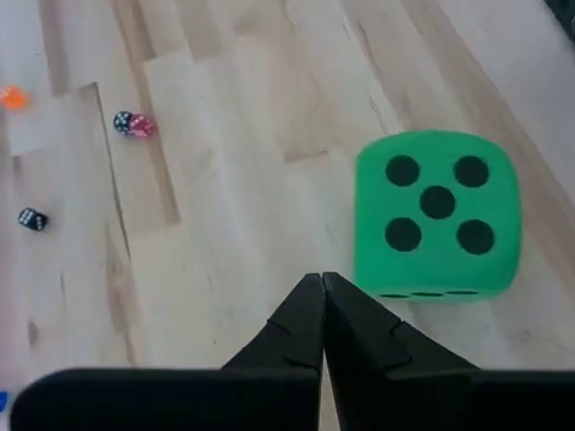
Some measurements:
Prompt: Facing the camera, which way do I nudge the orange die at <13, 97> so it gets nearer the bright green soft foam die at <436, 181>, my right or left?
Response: left

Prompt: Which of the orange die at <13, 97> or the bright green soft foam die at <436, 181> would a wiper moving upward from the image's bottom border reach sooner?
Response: the bright green soft foam die

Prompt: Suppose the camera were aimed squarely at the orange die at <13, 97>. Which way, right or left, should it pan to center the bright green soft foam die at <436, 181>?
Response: right

